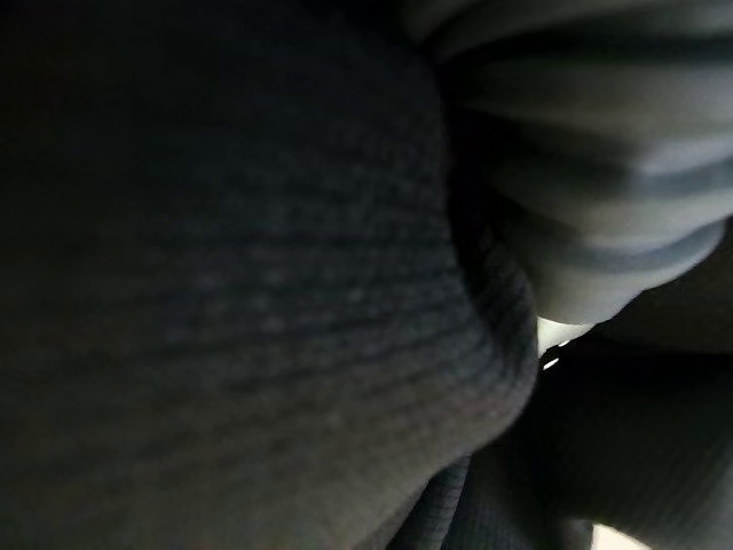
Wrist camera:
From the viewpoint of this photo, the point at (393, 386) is 6 cm away.
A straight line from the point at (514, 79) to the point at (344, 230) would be 4 cm long.
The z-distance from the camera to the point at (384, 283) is 6 cm.
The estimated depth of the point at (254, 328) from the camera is 5 cm.
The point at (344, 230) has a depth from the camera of 6 cm.
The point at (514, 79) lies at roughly 7 cm from the camera.
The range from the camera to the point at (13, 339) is 4 cm.
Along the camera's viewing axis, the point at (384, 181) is 6 cm out.
